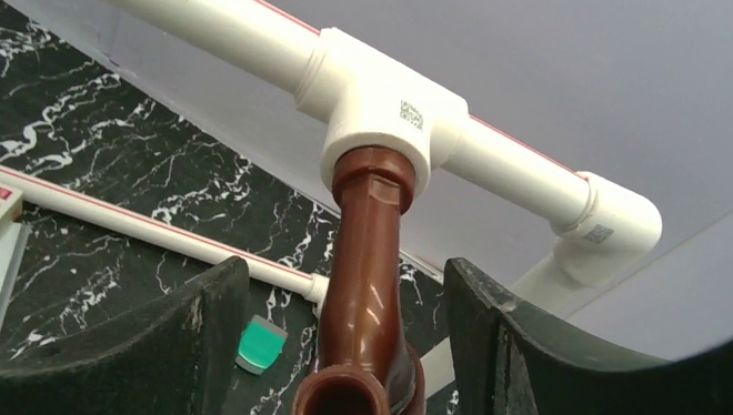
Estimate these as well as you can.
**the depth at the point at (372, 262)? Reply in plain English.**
The point at (372, 262) appears at a camera distance of 131 millimeters.

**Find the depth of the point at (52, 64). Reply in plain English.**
The distance from the camera to the point at (52, 64) is 623 millimeters.

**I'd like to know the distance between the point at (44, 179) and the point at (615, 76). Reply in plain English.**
A straight line from the point at (44, 179) to the point at (615, 76) would be 641 millimeters long.

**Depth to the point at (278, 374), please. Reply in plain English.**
In this image, the depth of the point at (278, 374) is roughly 507 millimeters.

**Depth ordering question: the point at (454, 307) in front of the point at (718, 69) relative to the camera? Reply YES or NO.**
YES

